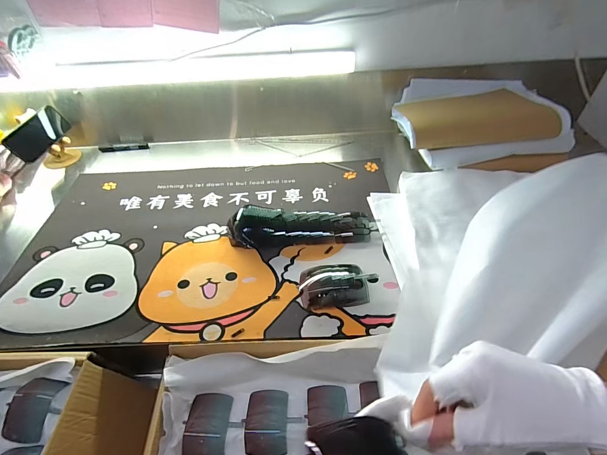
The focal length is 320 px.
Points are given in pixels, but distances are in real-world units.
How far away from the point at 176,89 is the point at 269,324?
0.71 m

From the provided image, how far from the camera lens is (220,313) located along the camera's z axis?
0.56 m

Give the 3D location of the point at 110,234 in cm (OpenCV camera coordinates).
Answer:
(-42.5, 1.6, 70.0)

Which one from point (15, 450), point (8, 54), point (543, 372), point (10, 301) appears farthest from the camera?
point (8, 54)

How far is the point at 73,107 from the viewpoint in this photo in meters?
0.89

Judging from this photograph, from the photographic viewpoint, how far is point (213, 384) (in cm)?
50.5

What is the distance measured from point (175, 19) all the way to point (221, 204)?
425mm

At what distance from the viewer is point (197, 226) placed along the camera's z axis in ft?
2.31

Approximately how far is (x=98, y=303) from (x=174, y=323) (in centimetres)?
15.5

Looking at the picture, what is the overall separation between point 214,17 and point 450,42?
0.58 meters

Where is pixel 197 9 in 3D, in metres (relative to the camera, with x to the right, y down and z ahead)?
(-0.244, -0.500, 0.728)

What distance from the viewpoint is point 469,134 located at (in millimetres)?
749

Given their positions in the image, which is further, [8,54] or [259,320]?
[8,54]

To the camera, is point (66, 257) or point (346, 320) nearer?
point (346, 320)

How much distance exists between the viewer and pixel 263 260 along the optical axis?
635 mm

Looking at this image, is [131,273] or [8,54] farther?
[8,54]

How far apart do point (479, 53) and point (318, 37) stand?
42.0 cm

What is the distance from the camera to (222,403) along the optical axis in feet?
1.70

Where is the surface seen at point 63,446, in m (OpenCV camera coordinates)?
(-0.328, 0.299, 0.435)

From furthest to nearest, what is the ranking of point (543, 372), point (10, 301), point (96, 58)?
point (96, 58) → point (10, 301) → point (543, 372)

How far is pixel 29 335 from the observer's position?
559 mm

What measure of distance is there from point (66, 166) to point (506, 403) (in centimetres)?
110.8

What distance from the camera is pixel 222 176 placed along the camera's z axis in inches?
32.53
